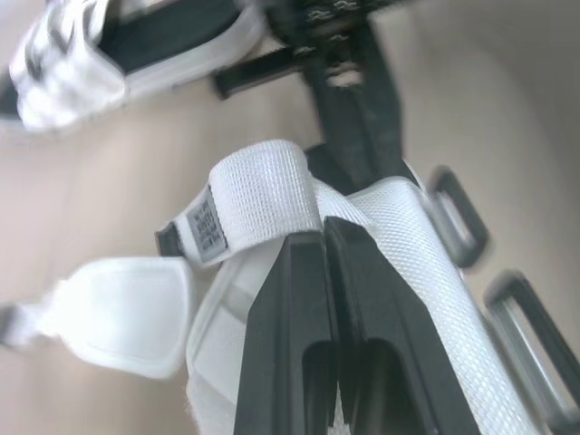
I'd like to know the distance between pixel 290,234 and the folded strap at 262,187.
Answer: 0.8 in
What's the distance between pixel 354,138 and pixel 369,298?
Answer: 3.2 in
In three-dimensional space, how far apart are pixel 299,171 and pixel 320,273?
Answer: 1.6 in
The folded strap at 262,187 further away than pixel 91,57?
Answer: no
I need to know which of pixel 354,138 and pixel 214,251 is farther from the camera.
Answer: pixel 354,138
